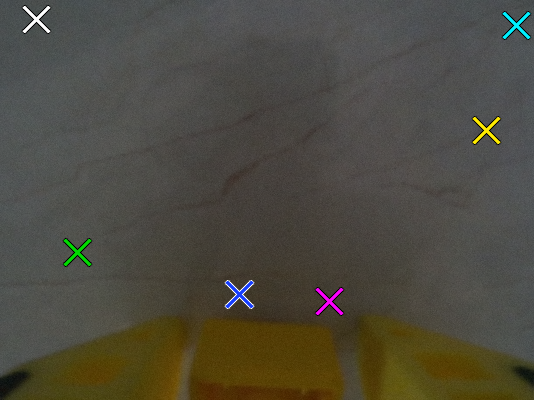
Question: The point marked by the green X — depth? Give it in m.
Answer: 0.085

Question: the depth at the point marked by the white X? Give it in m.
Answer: 0.070

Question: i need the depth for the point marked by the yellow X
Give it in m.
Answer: 0.077

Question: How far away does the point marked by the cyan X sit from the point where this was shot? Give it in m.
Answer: 0.071

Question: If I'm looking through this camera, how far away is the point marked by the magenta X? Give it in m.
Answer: 0.090

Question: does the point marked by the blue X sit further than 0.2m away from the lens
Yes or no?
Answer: No

